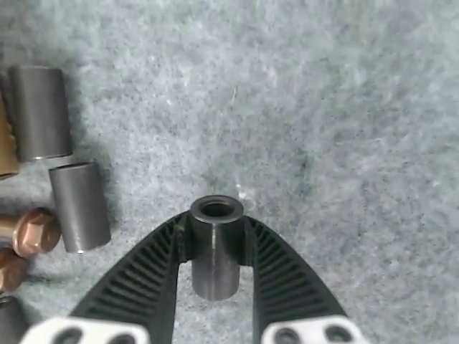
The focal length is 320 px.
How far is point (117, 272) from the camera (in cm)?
9.1
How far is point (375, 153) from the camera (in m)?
0.127
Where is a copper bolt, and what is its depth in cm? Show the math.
Location: (32, 234)
Edges: (26, 213), (33, 254)
Span in the image = sqrt((33 - 26)**2 + (254 - 213)**2) = 42 px
Actual span ~ 1.7 cm
Depth = focal length * actual span / span in the image = 320 * 1.7 / 42 = 13.0 cm
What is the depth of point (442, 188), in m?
0.127
